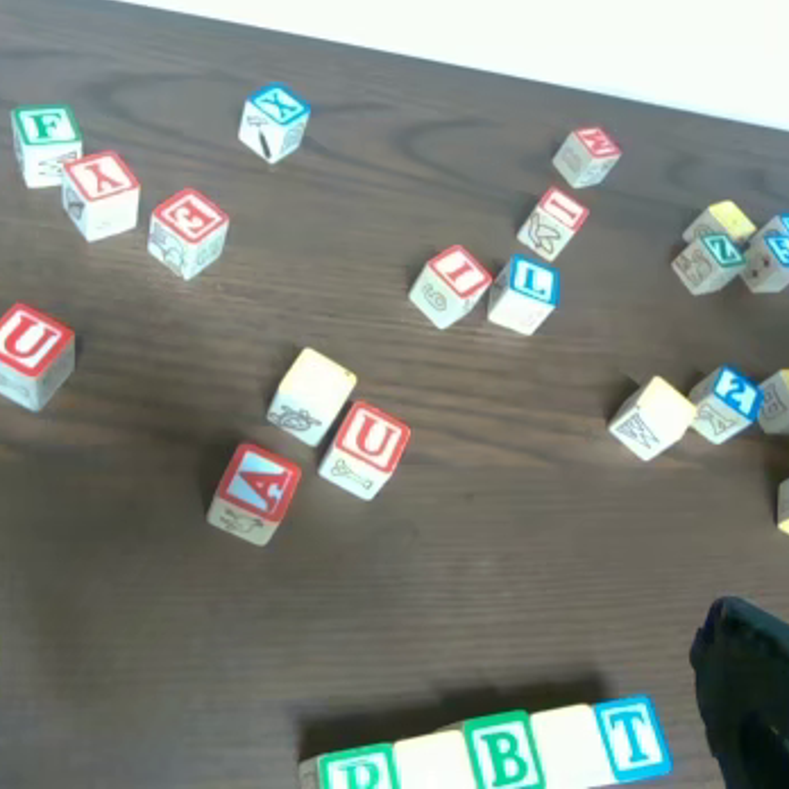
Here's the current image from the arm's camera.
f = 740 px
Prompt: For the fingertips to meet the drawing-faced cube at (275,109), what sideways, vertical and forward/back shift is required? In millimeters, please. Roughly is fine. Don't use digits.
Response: Left thirty-six millimetres, up twenty-four millimetres, forward four hundred five millimetres.

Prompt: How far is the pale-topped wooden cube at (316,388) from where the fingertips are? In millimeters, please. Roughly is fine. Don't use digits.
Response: Two hundred fifty-eight millimetres.

